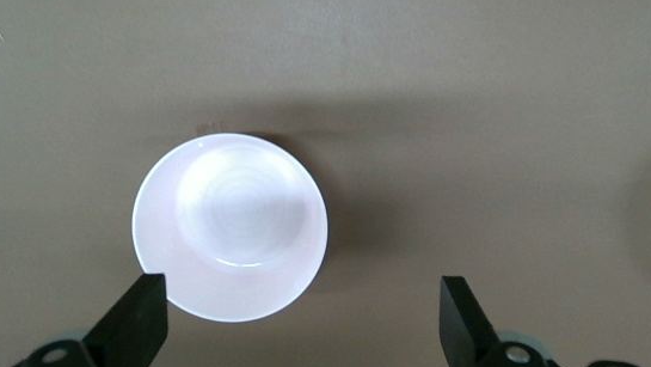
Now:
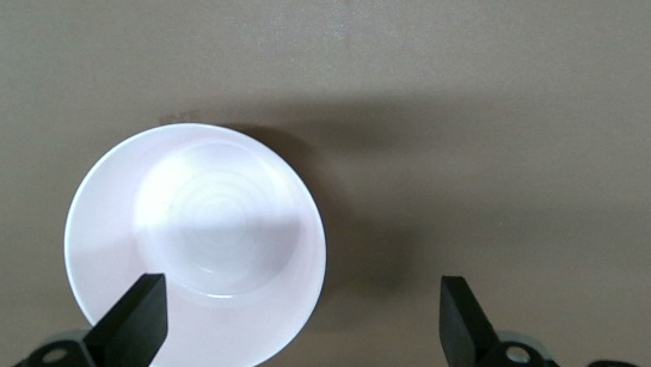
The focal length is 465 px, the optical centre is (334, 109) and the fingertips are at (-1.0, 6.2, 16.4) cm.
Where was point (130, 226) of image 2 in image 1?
[174, 211]
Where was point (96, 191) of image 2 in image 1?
[150, 189]
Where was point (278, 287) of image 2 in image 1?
[288, 257]
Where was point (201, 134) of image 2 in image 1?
[229, 141]
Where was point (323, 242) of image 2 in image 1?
[325, 220]
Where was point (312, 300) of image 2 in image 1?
[315, 267]
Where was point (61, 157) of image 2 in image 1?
[118, 158]
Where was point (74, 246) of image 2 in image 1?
[137, 226]
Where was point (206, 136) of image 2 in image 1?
[232, 142]
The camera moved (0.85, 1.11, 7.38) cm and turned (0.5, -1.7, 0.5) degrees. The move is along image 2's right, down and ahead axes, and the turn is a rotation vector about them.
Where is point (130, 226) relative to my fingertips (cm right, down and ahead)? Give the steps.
Match in image 1: (174, 211)
Lens distortion: small
Without the rotation = (174, 211) rotated by (-0.5, 1.7, -0.5) degrees = (190, 216)
Parallax in x = 190 - 130 = 60 px
Pixels from centre = 190 - 334 = -144 px
Depth = (focal length × move right - pixels from centre × move ahead) / parallax = (465 × 0.85 - (-144) × 7.38) / 60 = (395.25 - (-1062.72)) / 60 = 1457.97 / 60 = 24.3 cm
Right of the camera ≈ -10.8 cm
Down from the camera ≈ 6.2 cm
Offset = (right, down, depth) - fingertips = (-10.8, 6.2, 24.3) - (-1.0, 6.2, 16.4) = (-9.8, 0.0, 7.9) cm
If I closed now, would that point be between the fingertips? no
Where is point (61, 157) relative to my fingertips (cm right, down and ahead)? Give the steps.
Match in image 1: (118, 158)
Lens distortion: small
Without the rotation = (118, 158) rotated by (-0.5, 1.7, -0.5) degrees = (135, 163)
Parallax in x = 135 - 61 = 74 px
Pixels from centre = 135 - 334 = -199 px
Depth = (focal length × move right - pixels from centre × move ahead) / parallax = (465 × 0.85 - (-199) × 7.38) / 74 = (395.25 - (-1468.62)) / 74 = 1863.87 / 74 = 25.2 cm
Right of the camera ≈ -15.0 cm
Down from the camera ≈ 2.6 cm
Offset = (right, down, depth) - fingertips = (-15.0, 2.6, 25.2) - (-1.0, 6.2, 16.4) = (-14.0, -3.6, 8.8) cm
If I closed now, would that point be between the fingertips? no
